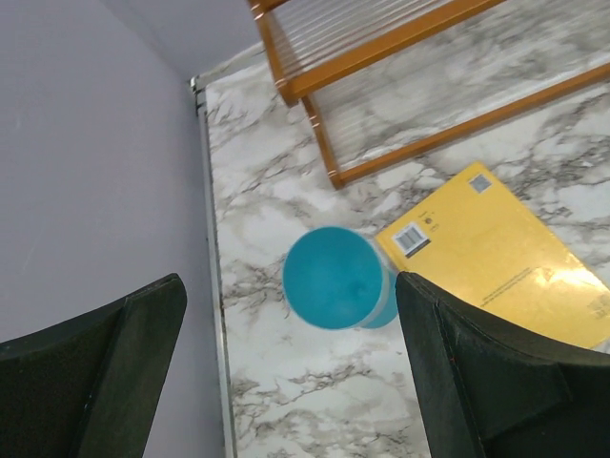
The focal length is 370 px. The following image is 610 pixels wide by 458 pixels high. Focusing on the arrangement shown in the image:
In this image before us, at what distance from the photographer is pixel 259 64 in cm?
59.5

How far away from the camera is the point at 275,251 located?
502mm

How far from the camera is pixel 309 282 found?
0.319 m

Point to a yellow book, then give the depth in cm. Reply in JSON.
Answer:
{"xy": [496, 254], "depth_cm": 39.4}

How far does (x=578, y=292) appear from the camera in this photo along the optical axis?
36.2cm

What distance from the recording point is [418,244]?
0.424 m

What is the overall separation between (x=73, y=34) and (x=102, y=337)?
49.2 cm

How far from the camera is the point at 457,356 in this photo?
0.298ft

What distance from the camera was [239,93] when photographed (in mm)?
594

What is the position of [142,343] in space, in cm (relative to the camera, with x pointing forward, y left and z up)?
(10.9, 4.9, -3.2)

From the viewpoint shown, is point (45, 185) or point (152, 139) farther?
point (152, 139)

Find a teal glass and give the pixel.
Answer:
(334, 279)

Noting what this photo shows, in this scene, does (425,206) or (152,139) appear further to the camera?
(152,139)

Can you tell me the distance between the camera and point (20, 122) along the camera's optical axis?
35.0 cm

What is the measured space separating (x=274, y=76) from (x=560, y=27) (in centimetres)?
36.0

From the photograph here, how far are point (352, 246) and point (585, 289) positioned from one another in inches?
9.65

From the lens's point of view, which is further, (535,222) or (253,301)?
(253,301)

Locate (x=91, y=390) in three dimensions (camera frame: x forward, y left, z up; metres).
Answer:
(0.084, 0.049, -0.035)

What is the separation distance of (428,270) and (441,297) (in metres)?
0.317
